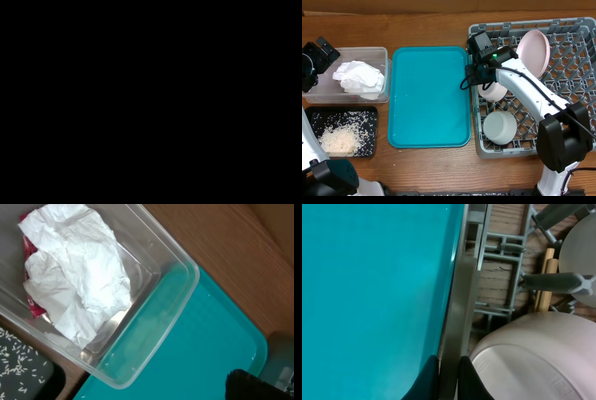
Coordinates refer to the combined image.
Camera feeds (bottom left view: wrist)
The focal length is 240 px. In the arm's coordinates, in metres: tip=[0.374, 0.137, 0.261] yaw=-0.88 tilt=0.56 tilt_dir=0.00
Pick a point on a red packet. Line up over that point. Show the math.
Red packet: at (30, 248)
Spot straight below the gripper: (45, 313)
Error right in the image ≈ -0.018 m
Error up in the image ≈ 0.080 m
Image right, in the arm's axes = (cos(yaw), sin(yaw)) = (cos(-0.88), sin(-0.88)) = (0.637, -0.771)
Image up, in the arm's axes = (-sin(yaw), cos(yaw)) = (0.771, 0.637)
Move = error right × image right + error up × image up = -0.018 × (0.637, -0.771) + 0.080 × (0.771, 0.637) = (0.050, 0.065) m
Target = tip + move = (0.374, 0.137) + (0.050, 0.065) = (0.424, 0.202) m
Length of the move = √(0.050² + 0.065²) = 0.082 m
Lined up before moving (within 0.02 m)? 0.082 ≥ 0.02, so no
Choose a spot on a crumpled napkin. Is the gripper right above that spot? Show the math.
Crumpled napkin: at (78, 269)
Spot straight below the gripper: (45, 313)
Error right in the image ≈ 0.039 m
Error up in the image ≈ 0.055 m
Image right, in the arm's axes = (cos(yaw), sin(yaw)) = (cos(-0.88), sin(-0.88)) = (0.637, -0.771)
Image up, in the arm's axes = (-sin(yaw), cos(yaw)) = (0.771, 0.637)
Move = error right × image right + error up × image up = 0.039 × (0.637, -0.771) + 0.055 × (0.771, 0.637) = (0.067, 0.005) m
Target = tip + move = (0.374, 0.137) + (0.067, 0.005) = (0.441, 0.142) m
Length of the move = √(0.067² + 0.005²) = 0.067 m
Lined up (within 0.02 m)? 0.067 ≥ 0.02, so no
